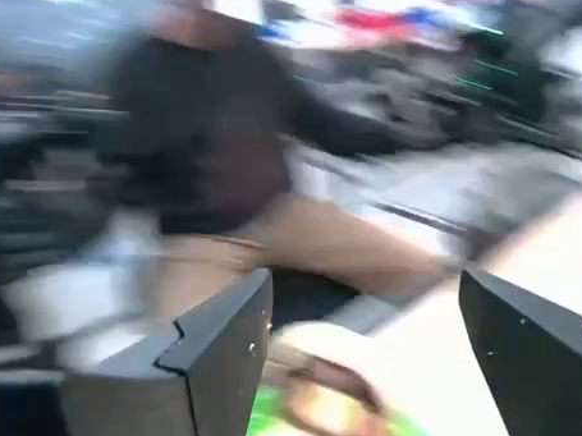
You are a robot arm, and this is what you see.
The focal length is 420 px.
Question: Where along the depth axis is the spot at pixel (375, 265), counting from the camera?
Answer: Somewhere near 71.7 centimeters.

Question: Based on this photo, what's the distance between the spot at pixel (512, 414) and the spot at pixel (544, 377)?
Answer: Roughly 1.6 centimeters in a straight line.

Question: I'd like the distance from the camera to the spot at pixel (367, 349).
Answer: Looks like 22.2 centimeters.

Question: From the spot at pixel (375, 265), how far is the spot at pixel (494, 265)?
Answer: Approximately 27.4 centimeters.

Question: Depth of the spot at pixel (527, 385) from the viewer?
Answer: Estimated at 7.3 centimeters.

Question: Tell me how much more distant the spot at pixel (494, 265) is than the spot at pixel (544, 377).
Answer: I'd say 39.0 centimeters.

